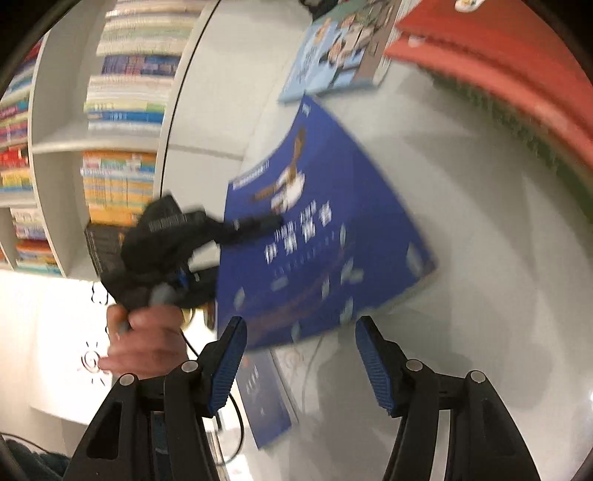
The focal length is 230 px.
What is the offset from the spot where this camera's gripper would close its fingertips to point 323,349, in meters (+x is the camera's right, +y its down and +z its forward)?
(0.017, 0.027, 0.029)

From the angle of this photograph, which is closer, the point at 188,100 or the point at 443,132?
the point at 443,132

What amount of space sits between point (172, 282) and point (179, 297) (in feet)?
0.054

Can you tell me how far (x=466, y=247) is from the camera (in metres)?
0.077

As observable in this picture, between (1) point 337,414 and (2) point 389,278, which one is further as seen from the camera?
(1) point 337,414

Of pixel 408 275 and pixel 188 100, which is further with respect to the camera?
pixel 188 100

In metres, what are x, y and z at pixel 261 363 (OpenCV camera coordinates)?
(-0.045, 0.122, 0.256)

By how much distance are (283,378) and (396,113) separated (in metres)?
0.239

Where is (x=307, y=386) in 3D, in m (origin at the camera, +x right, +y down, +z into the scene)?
(0.007, 0.104, 0.171)

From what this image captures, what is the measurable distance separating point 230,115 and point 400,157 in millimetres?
413

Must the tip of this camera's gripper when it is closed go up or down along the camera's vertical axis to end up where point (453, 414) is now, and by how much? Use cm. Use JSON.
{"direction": "down", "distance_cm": 1.8}

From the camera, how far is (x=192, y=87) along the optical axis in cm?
30.5

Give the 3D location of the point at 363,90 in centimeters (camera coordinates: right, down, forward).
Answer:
(4.8, -12.8, 13.0)

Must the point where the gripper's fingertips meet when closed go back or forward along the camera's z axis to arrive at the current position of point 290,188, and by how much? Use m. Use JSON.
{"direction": "forward", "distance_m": 0.064}

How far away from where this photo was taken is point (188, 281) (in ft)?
0.671

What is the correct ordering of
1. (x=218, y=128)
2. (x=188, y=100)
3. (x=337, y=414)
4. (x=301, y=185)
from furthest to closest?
(x=218, y=128) → (x=188, y=100) → (x=301, y=185) → (x=337, y=414)

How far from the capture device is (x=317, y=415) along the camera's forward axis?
0.154 metres

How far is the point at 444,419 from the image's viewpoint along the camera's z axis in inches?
2.84

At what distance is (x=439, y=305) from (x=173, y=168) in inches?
21.22

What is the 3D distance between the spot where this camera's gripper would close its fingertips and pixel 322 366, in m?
0.051

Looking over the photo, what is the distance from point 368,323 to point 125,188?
637 mm

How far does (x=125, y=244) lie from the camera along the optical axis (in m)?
0.148

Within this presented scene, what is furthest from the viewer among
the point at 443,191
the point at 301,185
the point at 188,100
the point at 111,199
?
the point at 111,199

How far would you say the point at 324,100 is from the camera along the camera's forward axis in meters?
0.174

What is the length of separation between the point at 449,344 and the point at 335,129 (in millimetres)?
161

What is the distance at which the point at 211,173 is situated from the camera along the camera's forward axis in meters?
0.473

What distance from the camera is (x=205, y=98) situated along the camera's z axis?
333 millimetres
